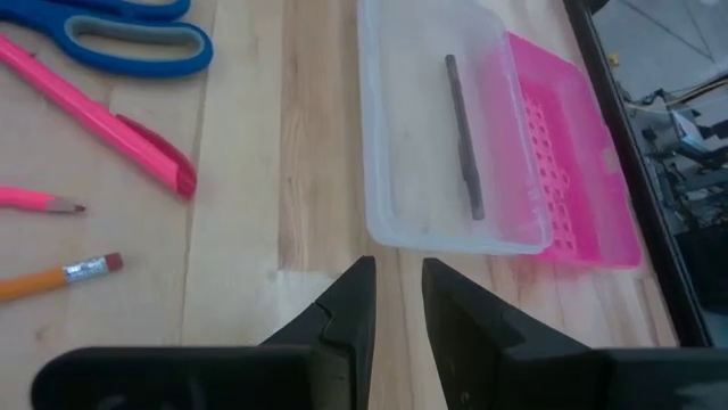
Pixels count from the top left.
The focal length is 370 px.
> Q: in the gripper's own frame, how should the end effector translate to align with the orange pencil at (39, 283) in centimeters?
13.9 to the left / 2.3 down
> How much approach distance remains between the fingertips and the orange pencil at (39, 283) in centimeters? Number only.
2.8
